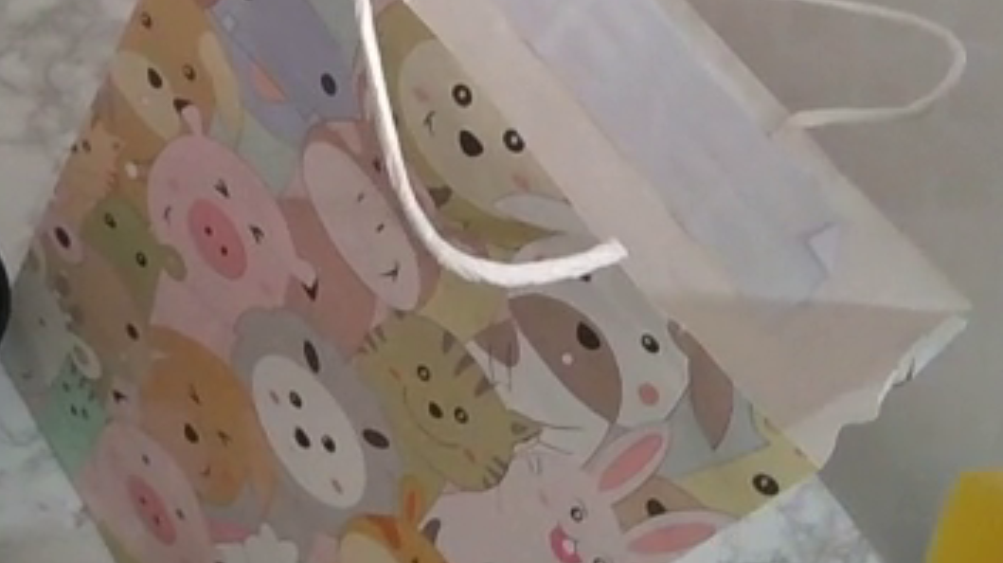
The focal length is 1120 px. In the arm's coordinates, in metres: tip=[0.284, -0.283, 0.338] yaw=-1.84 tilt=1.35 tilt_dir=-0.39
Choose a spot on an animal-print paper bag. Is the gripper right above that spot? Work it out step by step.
Animal-print paper bag: at (402, 379)
Going straight down, the gripper lands: below the image
Offset right in the image ≈ 0.082 m
Offset up in the image ≈ 0.129 m
Image right, in the arm's axes = (cos(yaw), sin(yaw)) = (cos(-1.84), sin(-1.84)) = (-0.266, -0.964)
Image up, in the arm's axes = (-sin(yaw), cos(yaw)) = (0.964, -0.266)
Move = offset right * image right + offset up * image up = 0.082 * (-0.266, -0.964) + 0.129 * (0.964, -0.266) = (0.103, -0.113) m
Goal = tip + move = (0.284, -0.283) + (0.103, -0.113) = (0.387, -0.396) m
Length of the move = sqrt(0.103^2 + (-0.113)^2) = 0.153 m
Lined up (within 0.02 m)? 0.153 >= 0.02, so no
